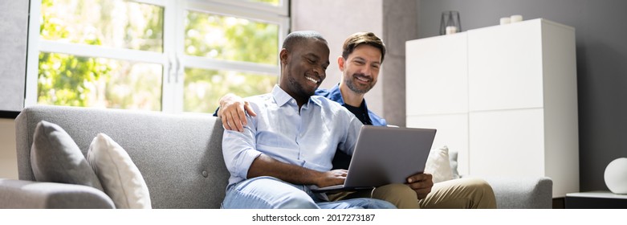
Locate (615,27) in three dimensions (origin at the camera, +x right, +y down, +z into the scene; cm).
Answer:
(192, -54, 412)

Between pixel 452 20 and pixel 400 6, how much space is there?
474mm

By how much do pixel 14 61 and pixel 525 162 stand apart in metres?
3.18

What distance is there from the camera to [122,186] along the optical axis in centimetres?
177

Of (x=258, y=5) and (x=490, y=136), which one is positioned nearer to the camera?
(x=490, y=136)

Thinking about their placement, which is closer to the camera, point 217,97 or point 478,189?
point 478,189

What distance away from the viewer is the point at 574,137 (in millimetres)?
4160

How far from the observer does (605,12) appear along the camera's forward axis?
4180 millimetres

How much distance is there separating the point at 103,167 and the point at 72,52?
2.92 m

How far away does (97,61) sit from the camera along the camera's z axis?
4605mm

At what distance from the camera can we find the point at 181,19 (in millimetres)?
4988

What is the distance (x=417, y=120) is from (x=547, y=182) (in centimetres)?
196

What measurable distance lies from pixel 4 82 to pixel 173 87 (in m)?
1.32

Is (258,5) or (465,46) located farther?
(258,5)

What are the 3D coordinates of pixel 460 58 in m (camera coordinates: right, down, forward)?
(1.00, -0.37, 4.43)

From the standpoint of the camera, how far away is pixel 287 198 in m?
1.82

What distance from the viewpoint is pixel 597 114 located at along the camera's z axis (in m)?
4.16

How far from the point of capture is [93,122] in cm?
206

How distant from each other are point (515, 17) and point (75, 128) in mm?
3085

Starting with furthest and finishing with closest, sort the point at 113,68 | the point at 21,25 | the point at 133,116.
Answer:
1. the point at 113,68
2. the point at 21,25
3. the point at 133,116

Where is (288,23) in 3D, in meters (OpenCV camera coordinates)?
(-0.21, -0.76, 5.58)

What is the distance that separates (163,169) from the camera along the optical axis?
2156mm

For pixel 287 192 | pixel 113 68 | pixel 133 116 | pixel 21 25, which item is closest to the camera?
pixel 287 192
